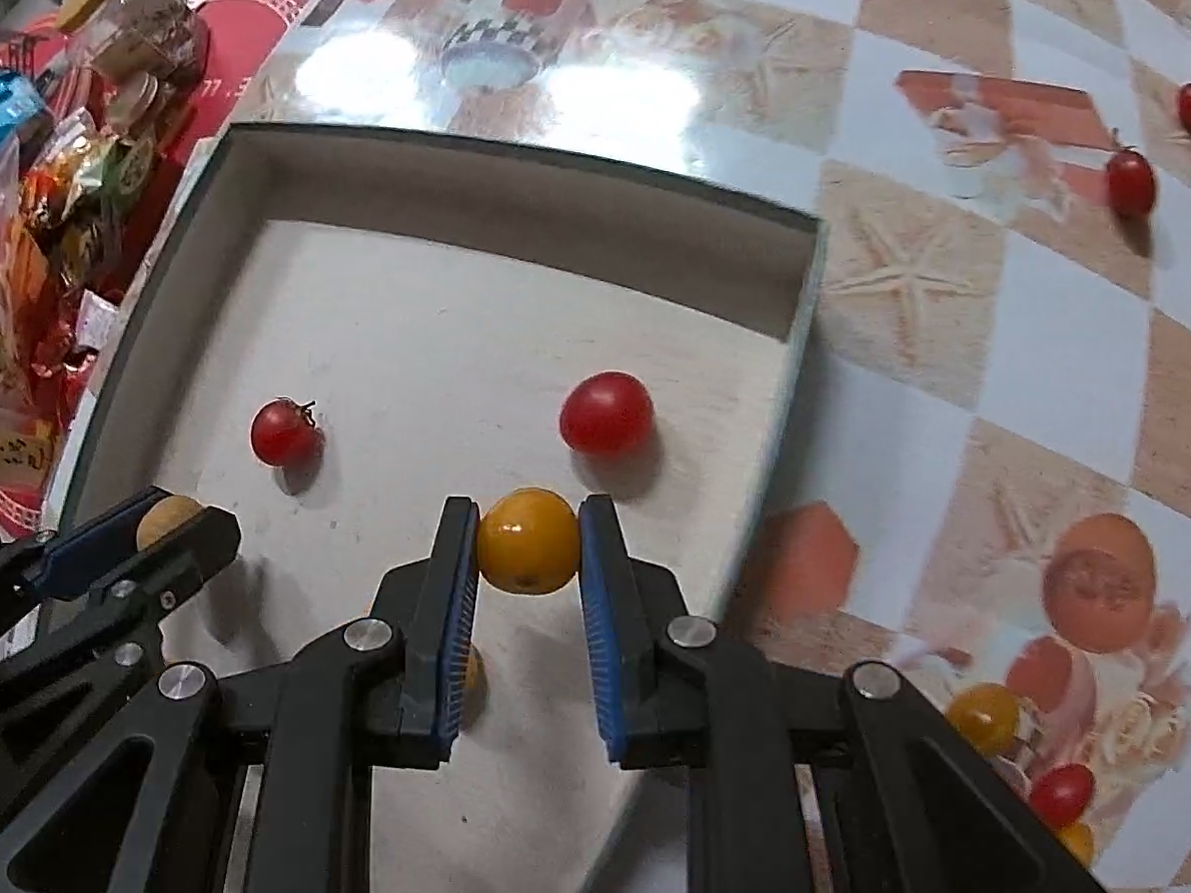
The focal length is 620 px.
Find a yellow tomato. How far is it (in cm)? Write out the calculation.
Position in the image: (529, 542)
Edge pixels: (528, 488), (528, 595)
Size in pixels = 595 - 488 = 107 px
True size ~ 2.0 cm
Distance = focal length * true size / size in pixels = 620 * 2.0 / 107 = 11.6 cm
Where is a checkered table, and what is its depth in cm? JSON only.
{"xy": [940, 8], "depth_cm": 17.2}
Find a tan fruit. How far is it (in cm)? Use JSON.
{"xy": [163, 519], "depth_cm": 15.9}
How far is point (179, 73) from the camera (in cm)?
57.5
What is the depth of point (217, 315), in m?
0.221
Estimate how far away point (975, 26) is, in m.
0.166
